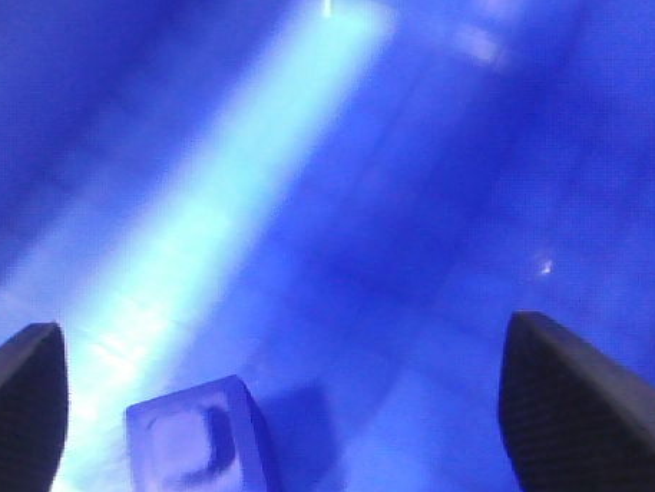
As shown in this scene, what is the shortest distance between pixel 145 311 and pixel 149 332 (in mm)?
11

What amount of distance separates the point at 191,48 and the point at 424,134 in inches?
5.93

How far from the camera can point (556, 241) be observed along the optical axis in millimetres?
358

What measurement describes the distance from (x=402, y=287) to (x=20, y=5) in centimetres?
22.0

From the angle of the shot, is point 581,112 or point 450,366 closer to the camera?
point 450,366

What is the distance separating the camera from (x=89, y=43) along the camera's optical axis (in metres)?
0.355

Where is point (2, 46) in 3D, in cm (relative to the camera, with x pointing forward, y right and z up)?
(30.6, -14.6, 8.9)

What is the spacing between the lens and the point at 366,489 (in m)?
0.305

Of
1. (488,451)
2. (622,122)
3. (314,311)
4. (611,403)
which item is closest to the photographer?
(611,403)

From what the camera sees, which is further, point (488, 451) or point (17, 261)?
point (17, 261)

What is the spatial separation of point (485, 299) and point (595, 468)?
0.256m

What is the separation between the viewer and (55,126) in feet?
1.179

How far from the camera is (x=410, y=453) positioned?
311 mm

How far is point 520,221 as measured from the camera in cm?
36.4

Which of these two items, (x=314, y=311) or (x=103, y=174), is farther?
(x=103, y=174)

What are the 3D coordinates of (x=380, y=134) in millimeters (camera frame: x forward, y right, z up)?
(383, 29, 61)

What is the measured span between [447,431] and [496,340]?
0.159 ft

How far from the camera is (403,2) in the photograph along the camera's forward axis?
1.286 feet

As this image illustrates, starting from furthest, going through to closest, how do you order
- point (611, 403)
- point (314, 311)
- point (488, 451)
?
1. point (314, 311)
2. point (488, 451)
3. point (611, 403)

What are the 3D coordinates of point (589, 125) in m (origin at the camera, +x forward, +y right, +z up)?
(0.388, 0.140, 0.065)

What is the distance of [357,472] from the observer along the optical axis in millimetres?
308

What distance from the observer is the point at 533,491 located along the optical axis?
0.116 metres

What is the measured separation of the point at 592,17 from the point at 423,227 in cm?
12.8
